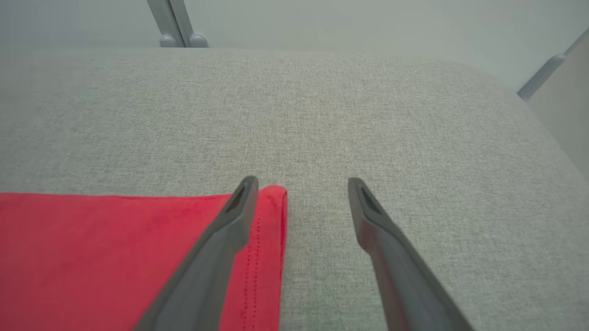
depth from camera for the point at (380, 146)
The camera is 18.5 centimeters from the point at (380, 146).
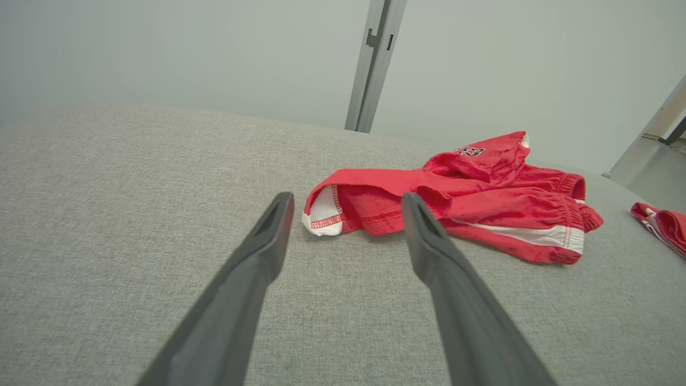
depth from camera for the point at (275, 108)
The camera is 69.6 centimeters from the point at (275, 108).
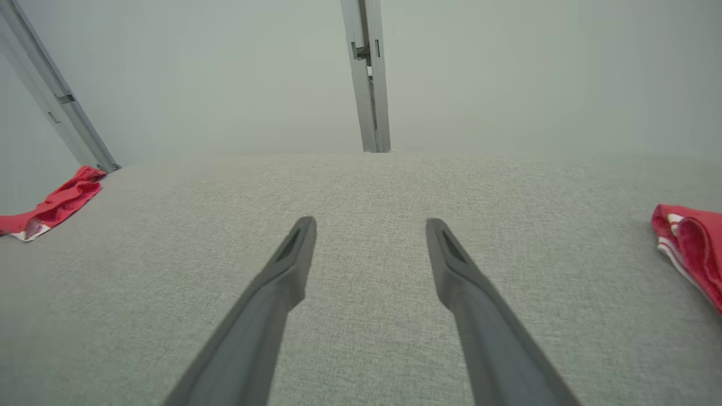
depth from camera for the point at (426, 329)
The camera is 18.5 centimeters from the point at (426, 329).
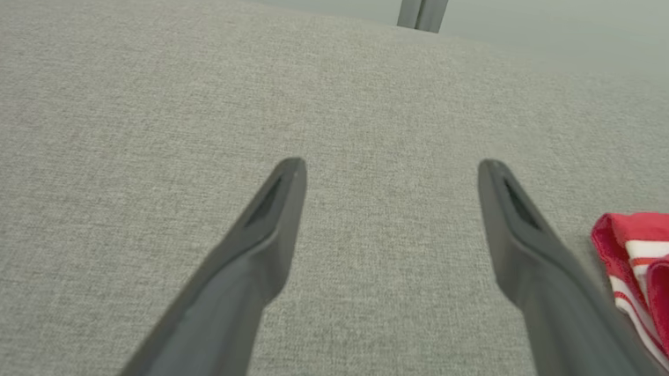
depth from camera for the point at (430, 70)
The camera is 33.1 centimeters from the point at (430, 70).
